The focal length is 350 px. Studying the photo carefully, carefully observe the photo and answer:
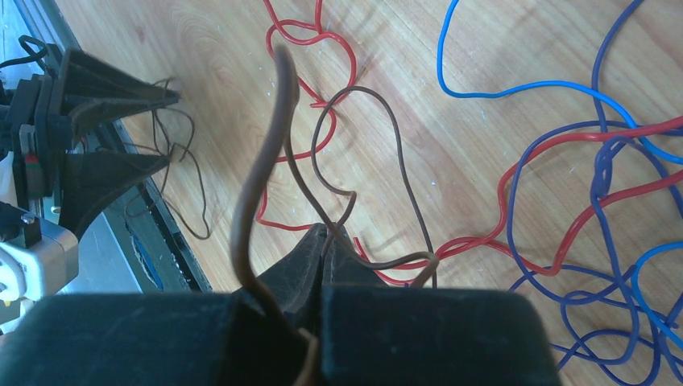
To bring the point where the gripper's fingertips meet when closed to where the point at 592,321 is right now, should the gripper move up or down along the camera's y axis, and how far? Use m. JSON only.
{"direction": "down", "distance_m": 0.037}

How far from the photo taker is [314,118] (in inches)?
8.45

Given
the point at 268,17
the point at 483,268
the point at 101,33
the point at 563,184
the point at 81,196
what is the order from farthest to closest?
1. the point at 101,33
2. the point at 81,196
3. the point at 268,17
4. the point at 483,268
5. the point at 563,184

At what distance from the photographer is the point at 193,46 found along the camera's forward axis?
0.276 m

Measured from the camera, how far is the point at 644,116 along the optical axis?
12.1cm

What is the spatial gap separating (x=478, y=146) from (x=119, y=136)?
1.347 feet

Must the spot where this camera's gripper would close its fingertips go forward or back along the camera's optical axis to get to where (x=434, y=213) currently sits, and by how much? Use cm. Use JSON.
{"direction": "forward", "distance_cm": 3.0}

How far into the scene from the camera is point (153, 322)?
32 millimetres

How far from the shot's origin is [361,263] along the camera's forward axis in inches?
3.85

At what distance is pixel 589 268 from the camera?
0.463 feet

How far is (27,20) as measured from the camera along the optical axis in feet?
1.674

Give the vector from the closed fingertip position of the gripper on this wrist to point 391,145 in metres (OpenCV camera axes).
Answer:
(0.034, -0.042, 0.037)

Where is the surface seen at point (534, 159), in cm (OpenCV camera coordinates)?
(8.3, -1.3, 14.5)

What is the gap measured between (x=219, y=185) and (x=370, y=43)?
0.593 feet

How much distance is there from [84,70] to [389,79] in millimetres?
226

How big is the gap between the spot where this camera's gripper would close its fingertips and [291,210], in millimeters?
100

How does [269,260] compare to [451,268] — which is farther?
[269,260]

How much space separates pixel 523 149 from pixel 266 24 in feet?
0.565

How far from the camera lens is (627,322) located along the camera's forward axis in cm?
13.7

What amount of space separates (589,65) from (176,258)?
388mm

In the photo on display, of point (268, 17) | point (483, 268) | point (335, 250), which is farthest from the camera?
point (268, 17)

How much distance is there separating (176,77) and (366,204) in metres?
0.216

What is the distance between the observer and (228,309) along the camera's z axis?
37mm

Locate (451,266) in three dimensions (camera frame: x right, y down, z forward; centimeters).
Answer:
(5.9, 3.9, 17.9)

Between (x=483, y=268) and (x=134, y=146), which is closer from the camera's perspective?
(x=483, y=268)

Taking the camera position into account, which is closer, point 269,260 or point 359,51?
point 359,51

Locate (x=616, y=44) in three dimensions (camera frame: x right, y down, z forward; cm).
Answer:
(9.9, -5.2, 12.2)
